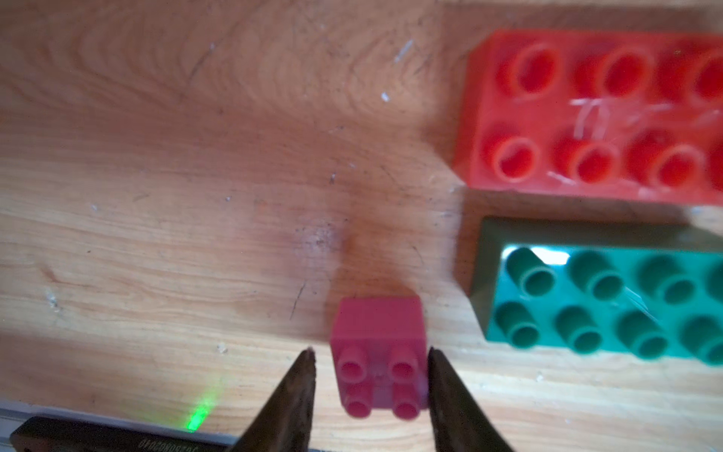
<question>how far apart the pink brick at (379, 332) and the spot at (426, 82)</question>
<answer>around 0.073 meters</answer>
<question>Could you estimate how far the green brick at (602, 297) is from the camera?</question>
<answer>around 0.068 meters</answer>
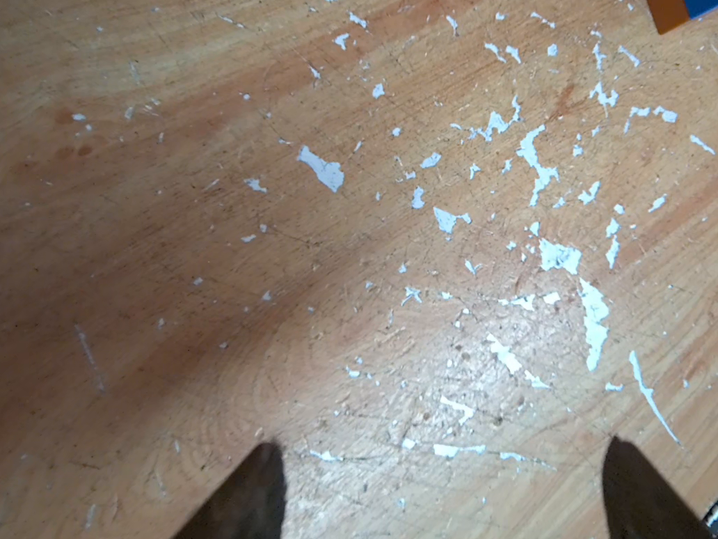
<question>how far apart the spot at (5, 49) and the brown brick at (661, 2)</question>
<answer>around 0.274 meters</answer>
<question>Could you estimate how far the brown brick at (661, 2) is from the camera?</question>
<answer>around 0.203 meters</answer>
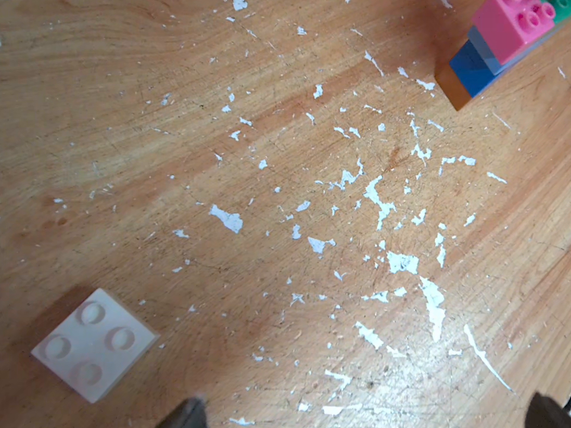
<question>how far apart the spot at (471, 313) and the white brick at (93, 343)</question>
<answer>around 0.213 meters</answer>
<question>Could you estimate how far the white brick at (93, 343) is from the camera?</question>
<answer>around 0.178 meters</answer>
